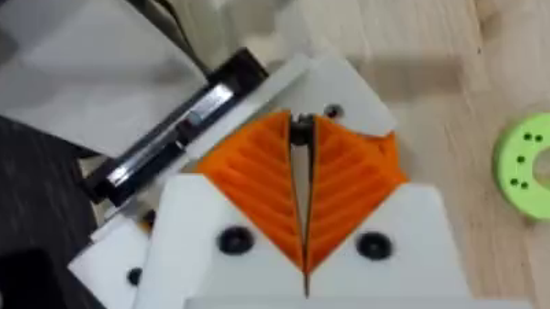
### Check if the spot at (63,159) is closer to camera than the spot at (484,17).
No

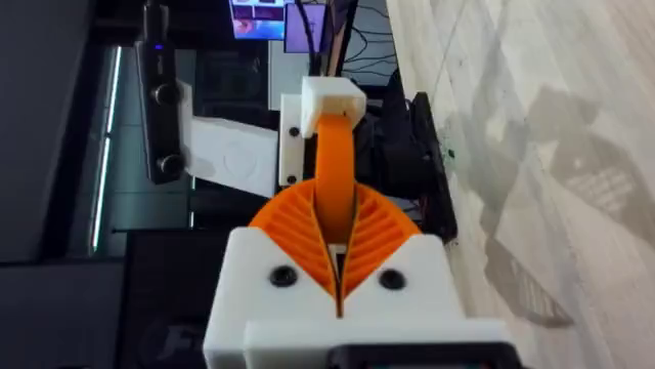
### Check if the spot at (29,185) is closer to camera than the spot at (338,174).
No

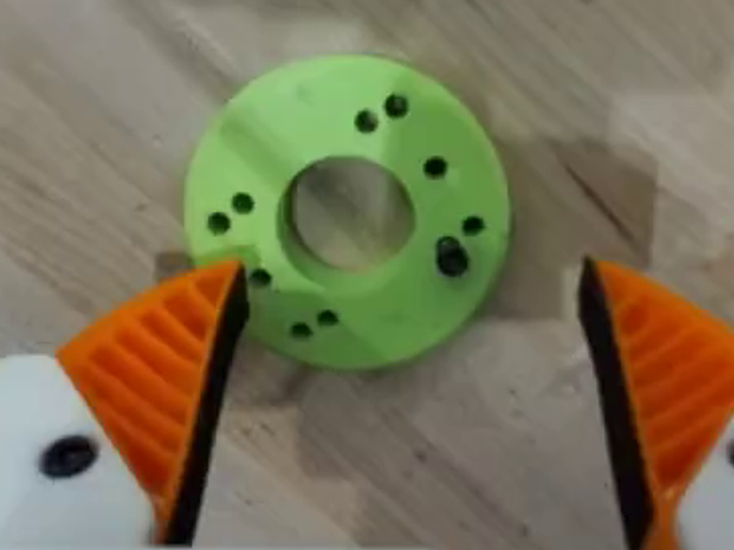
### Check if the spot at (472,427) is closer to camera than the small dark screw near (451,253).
No

